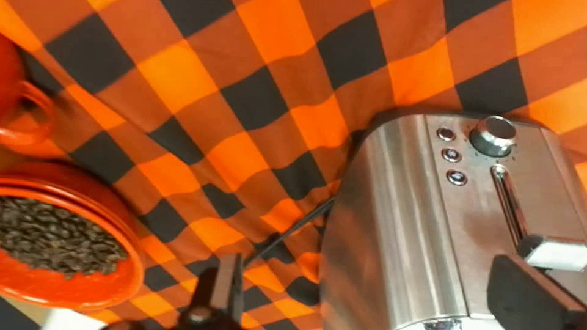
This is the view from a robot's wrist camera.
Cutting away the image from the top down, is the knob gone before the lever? Yes
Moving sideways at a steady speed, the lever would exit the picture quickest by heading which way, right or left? Right
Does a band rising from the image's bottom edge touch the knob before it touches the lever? No
